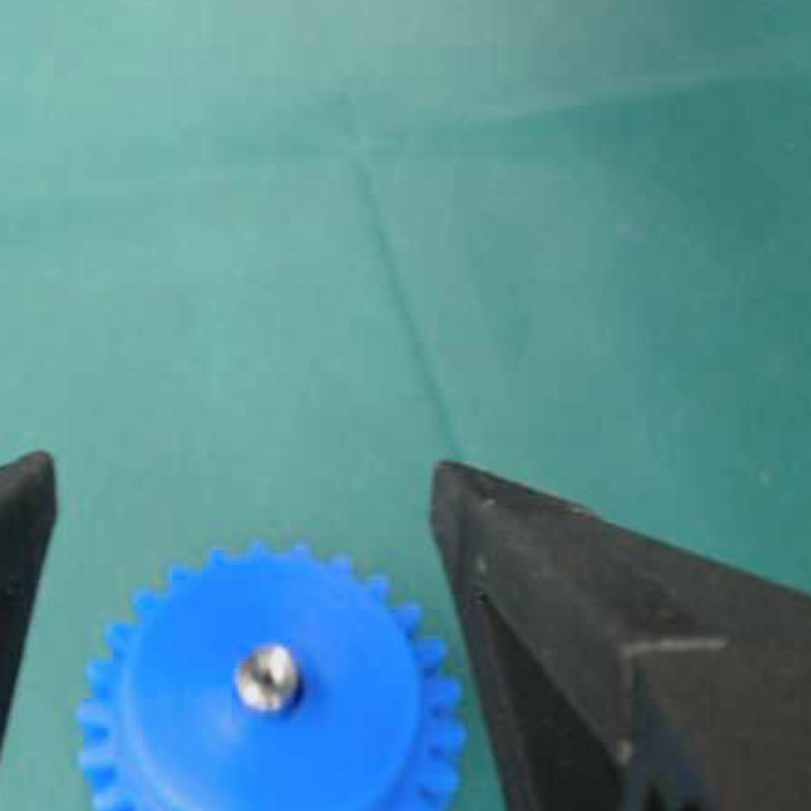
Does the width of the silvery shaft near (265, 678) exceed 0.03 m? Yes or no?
No
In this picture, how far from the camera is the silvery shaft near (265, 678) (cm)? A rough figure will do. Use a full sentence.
The camera is separated from the silvery shaft near (265, 678) by 23 cm.
